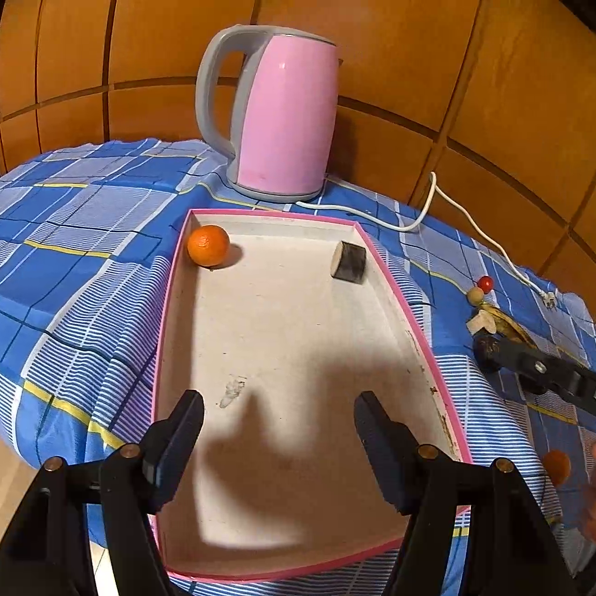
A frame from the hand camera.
The width across the small orange at x=207, y=245 works out to 0.037 metres.
A straight line from the red tomato at x=485, y=282 to the pink kettle at x=276, y=150 would be 0.346 metres long.
In camera coordinates, the pink kettle at x=276, y=150 has a depth of 0.306 metres.
In the depth comparison of the small orange at x=207, y=245 and the red tomato at x=485, y=282, the closer one is the small orange.
